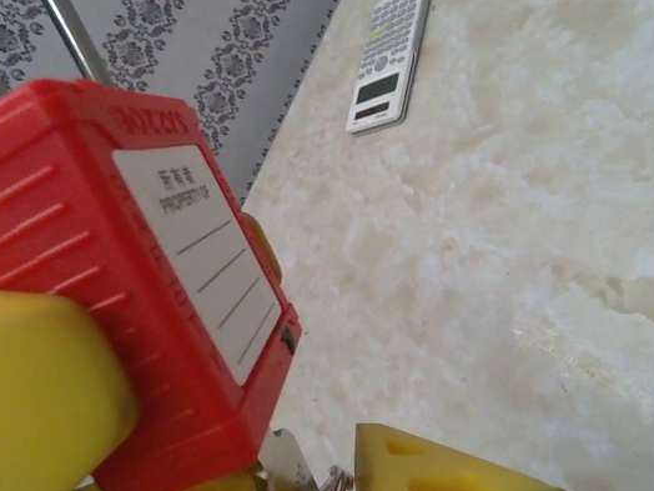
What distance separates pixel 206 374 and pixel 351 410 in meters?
0.40

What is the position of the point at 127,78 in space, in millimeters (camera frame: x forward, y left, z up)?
(655, 267, 225)

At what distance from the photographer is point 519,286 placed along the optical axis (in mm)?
353

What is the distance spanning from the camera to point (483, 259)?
0.38 metres

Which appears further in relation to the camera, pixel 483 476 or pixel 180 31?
pixel 180 31

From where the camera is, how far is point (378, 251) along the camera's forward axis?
0.47 metres

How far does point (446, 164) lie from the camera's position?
0.45 m

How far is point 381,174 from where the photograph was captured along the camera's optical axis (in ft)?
1.66

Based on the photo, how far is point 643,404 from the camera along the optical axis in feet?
0.90

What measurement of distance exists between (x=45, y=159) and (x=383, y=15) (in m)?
0.59

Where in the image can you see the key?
(287, 484)

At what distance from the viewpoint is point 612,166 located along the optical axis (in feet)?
1.10

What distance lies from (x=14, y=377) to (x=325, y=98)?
2.061ft

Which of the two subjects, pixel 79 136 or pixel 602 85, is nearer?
pixel 79 136

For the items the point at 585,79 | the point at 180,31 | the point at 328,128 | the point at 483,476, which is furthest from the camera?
the point at 180,31

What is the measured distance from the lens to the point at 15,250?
49 millimetres

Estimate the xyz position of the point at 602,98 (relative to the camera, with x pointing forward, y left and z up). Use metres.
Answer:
(0.356, -0.195, 0.104)

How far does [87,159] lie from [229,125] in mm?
733
